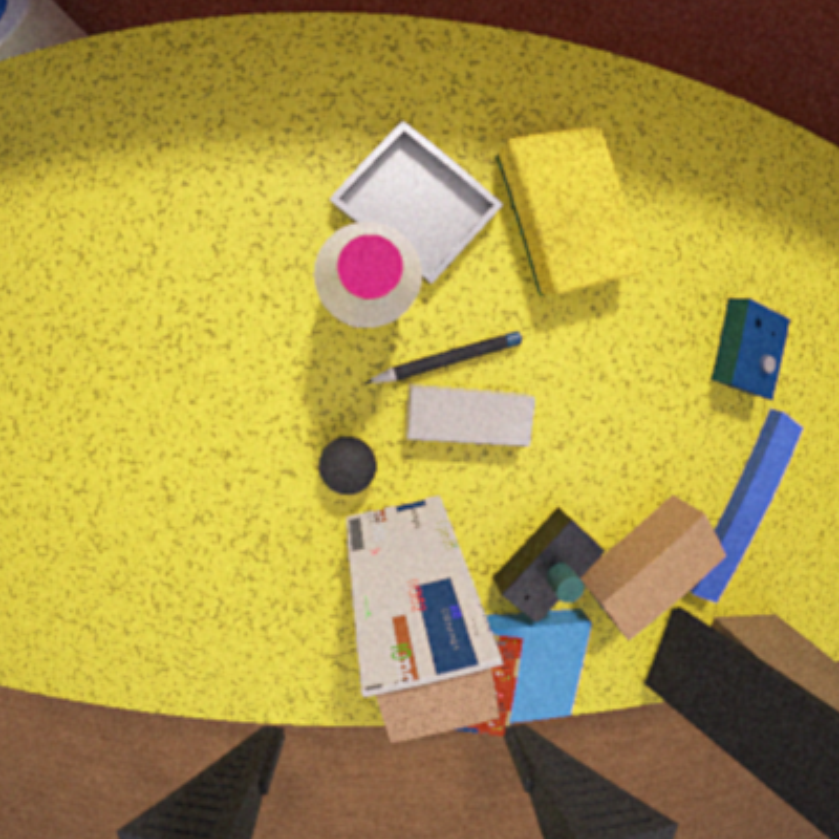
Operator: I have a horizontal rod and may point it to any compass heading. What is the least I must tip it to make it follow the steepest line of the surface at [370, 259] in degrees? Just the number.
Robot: 0
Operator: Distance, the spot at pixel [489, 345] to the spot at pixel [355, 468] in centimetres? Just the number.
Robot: 12
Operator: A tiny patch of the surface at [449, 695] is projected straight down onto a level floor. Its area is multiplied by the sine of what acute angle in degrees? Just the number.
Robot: 90
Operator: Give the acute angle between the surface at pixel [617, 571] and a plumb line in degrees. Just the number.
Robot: 0
